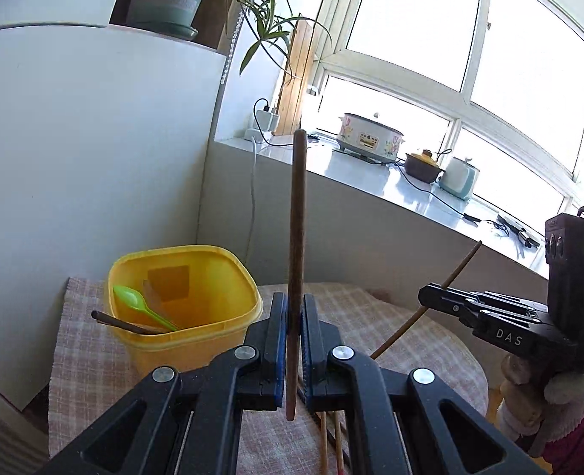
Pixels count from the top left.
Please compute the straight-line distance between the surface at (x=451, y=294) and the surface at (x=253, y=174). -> roughly 45.9 cm
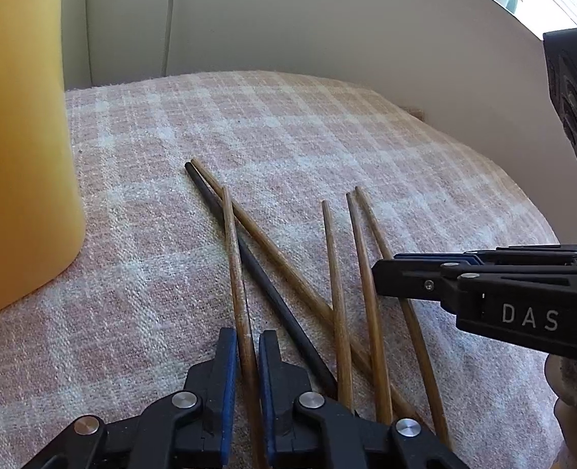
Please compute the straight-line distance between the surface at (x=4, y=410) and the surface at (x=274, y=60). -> roughly 42.2 cm
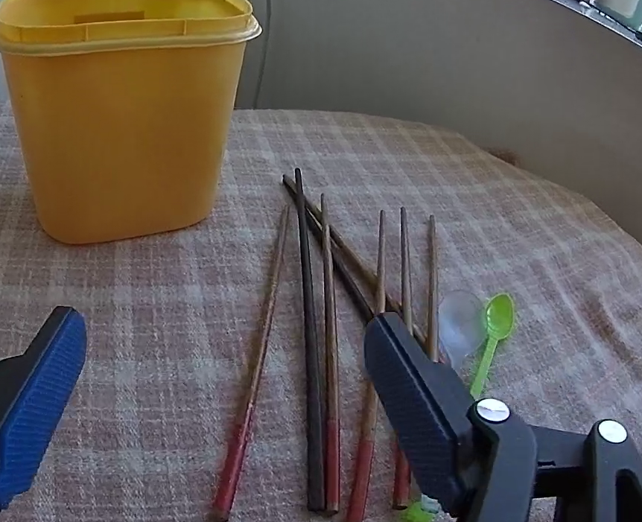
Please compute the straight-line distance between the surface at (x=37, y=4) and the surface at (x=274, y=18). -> roughly 38.0 cm
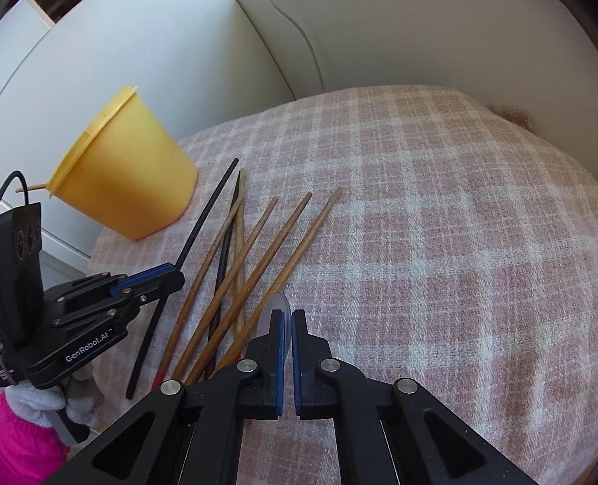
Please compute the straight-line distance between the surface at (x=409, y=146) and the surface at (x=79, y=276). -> roughly 66.3 cm
